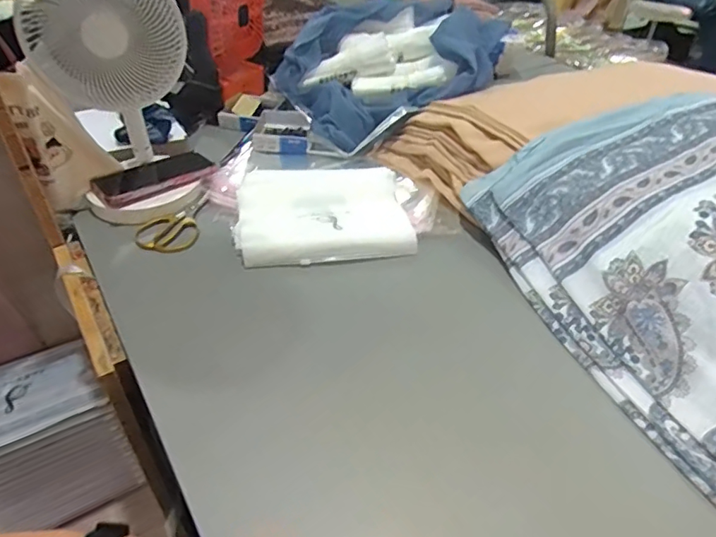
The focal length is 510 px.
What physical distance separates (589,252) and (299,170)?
476 millimetres

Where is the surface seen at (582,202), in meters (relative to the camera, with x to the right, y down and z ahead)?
(0.275, -0.081, 0.628)

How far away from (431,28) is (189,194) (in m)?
0.64

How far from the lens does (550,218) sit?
2.095 feet

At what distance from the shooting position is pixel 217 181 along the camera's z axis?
31.51 inches

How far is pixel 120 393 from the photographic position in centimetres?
55.0

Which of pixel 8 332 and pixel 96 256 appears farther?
pixel 8 332

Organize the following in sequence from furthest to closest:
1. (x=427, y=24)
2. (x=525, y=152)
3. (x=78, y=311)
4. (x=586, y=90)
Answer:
(x=427, y=24) → (x=586, y=90) → (x=525, y=152) → (x=78, y=311)

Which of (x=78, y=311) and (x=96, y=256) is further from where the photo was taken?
(x=96, y=256)

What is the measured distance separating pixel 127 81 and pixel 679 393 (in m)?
0.78

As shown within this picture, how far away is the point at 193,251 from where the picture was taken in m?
0.70

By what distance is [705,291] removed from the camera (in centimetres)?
52.0

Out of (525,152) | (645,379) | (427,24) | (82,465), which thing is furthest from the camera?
(427,24)

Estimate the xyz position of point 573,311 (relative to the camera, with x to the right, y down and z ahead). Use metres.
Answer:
(0.241, 0.049, 0.574)

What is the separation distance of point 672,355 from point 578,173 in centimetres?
25.7

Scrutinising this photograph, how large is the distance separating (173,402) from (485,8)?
1757 millimetres

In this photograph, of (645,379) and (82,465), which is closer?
(645,379)

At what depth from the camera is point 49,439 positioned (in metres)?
0.72

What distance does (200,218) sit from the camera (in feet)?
2.45

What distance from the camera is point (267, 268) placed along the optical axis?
0.67m

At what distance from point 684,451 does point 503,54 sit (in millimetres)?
957

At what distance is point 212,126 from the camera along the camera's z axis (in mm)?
1001

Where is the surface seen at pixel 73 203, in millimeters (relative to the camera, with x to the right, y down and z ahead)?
(-420, -95, 756)
